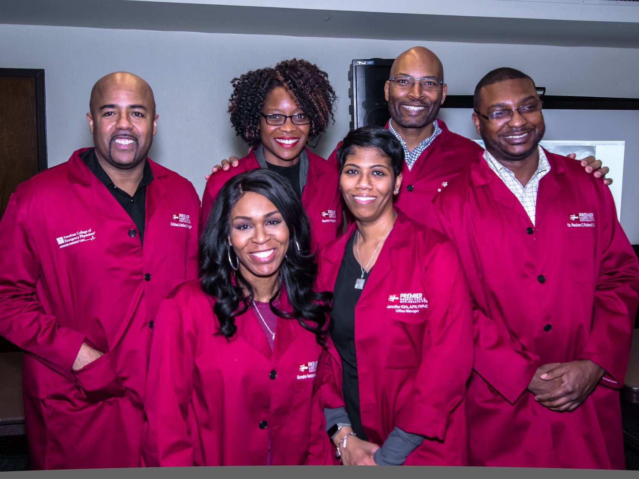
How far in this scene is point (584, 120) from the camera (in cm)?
502

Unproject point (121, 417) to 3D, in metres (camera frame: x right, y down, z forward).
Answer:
(-0.76, 0.69, 2.07)

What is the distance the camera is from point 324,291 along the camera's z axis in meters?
1.97

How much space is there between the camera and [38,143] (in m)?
4.29

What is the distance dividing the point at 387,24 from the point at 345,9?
489mm

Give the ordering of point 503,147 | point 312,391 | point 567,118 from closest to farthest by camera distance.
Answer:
point 312,391 < point 503,147 < point 567,118

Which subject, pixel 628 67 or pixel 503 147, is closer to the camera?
pixel 503 147

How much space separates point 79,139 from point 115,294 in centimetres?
278

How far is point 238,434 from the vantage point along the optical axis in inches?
67.9

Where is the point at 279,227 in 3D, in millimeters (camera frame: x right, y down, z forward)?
(-138, -40, 1859)

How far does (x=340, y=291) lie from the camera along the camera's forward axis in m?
1.96

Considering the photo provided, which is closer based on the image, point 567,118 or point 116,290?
point 116,290

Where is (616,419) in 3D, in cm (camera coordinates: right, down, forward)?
(119, 72, 218)

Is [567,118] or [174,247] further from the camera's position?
[567,118]

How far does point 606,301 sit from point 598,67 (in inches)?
149

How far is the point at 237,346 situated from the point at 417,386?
60 centimetres

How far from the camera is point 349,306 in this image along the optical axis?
1.90m

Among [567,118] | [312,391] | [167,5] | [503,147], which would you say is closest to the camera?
[312,391]

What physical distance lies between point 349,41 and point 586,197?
2976 millimetres

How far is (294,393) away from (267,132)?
4.28 ft

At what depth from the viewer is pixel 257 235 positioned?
1.81m

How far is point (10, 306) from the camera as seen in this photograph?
6.48ft

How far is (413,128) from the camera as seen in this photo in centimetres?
266
